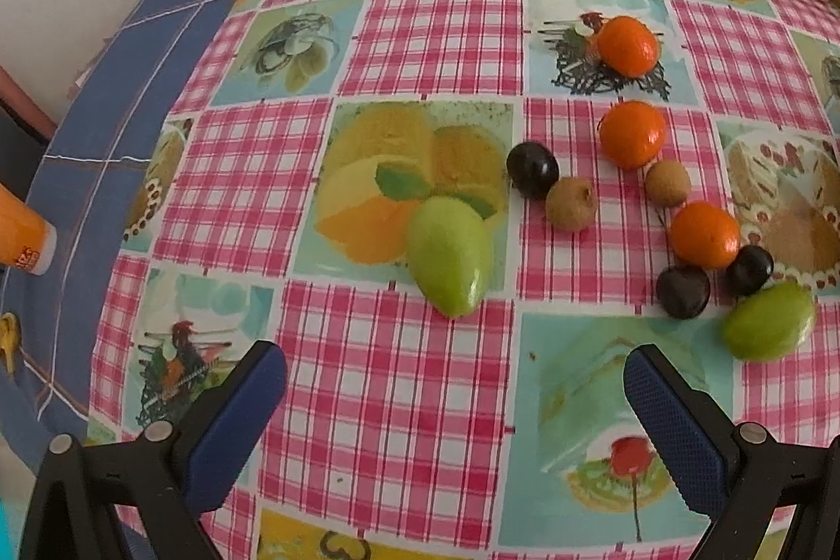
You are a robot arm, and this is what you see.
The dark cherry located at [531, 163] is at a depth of 19.2 centimetres.
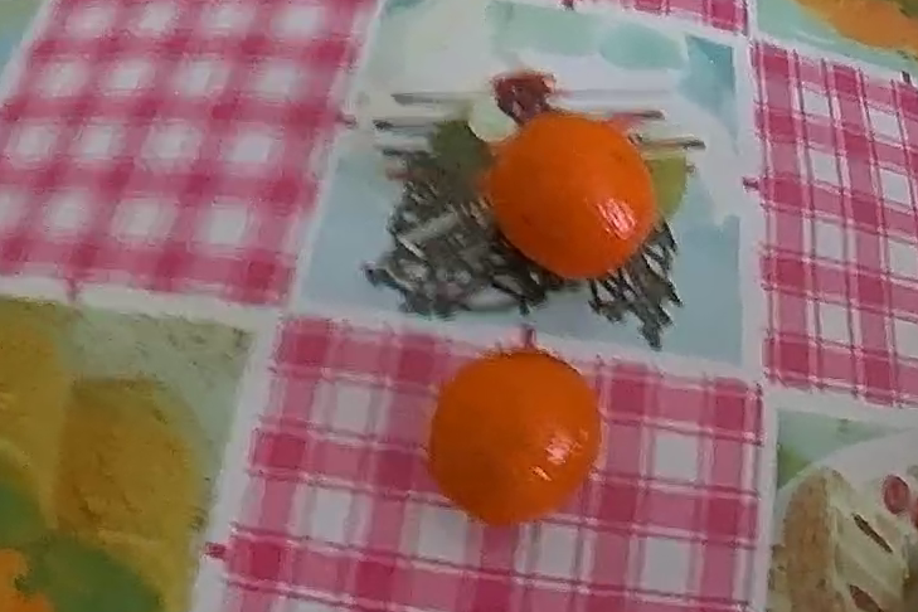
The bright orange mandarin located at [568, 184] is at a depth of 16.7 centimetres.
